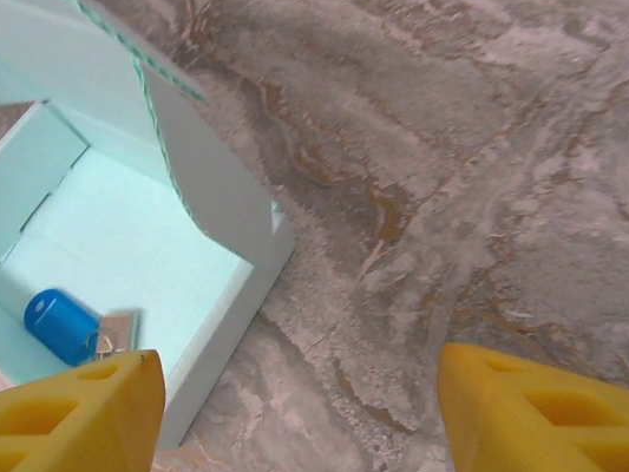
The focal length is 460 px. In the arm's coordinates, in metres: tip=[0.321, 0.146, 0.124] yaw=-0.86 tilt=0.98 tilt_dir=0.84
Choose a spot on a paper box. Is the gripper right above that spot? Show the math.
Paper box: at (111, 200)
Going straight down, the gripper lands at: (353, 414)
Gap right in the picture ≈ -0.125 m
Gap up in the picture ≈ 0.111 m
Picture right, in the arm's axes = (cos(yaw), sin(yaw)) = (cos(-0.86), sin(-0.86)) = (0.652, -0.758)
Picture up, in the arm's axes = (-sin(yaw), cos(yaw)) = (0.758, 0.652)
Move = gap right × picture right + gap up × picture up = -0.125 × (0.652, -0.758) + 0.111 × (0.758, 0.652) = (0.003, 0.167) m
New position = tip + move = (0.321, 0.146) + (0.003, 0.167) = (0.324, 0.313) m
Distance to move = √(0.003² + 0.167²) = 0.167 m
Lined up (within 0.02 m)? 0.167 ≥ 0.02, so no
